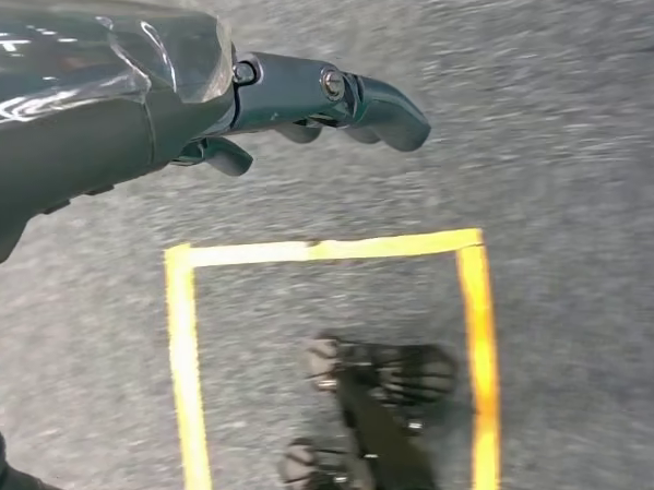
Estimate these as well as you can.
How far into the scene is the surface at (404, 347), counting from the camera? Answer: 51 cm
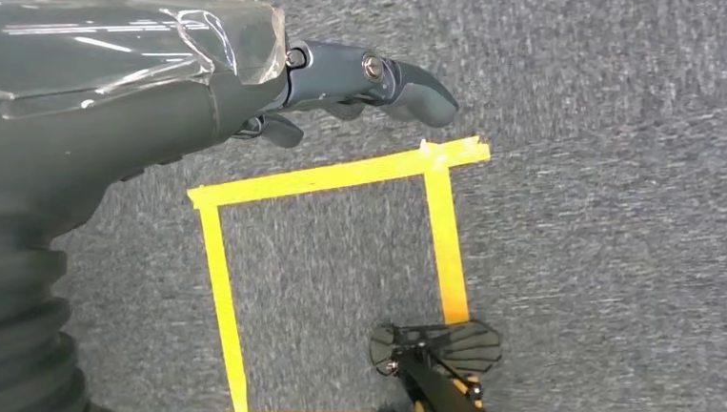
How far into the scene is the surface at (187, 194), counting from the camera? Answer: 60 cm
